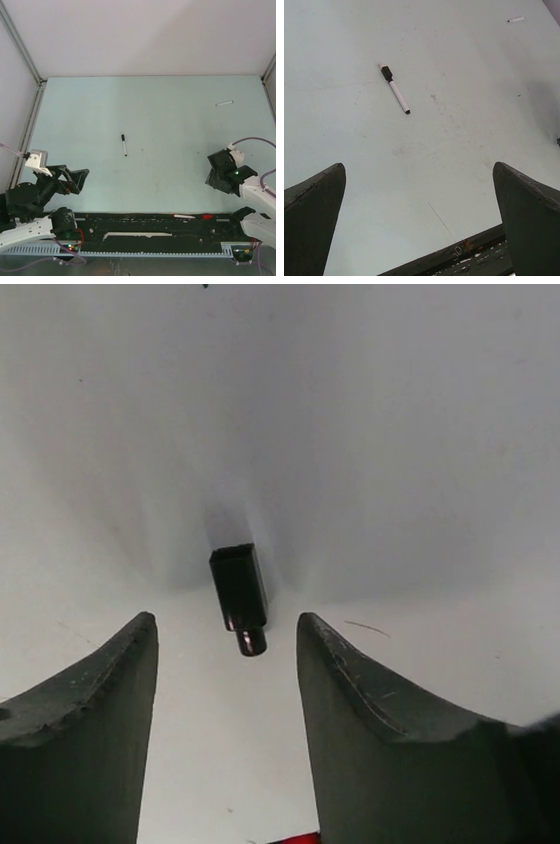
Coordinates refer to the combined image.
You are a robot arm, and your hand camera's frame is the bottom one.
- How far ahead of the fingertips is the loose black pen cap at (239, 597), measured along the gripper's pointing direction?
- 0.7 centimeters
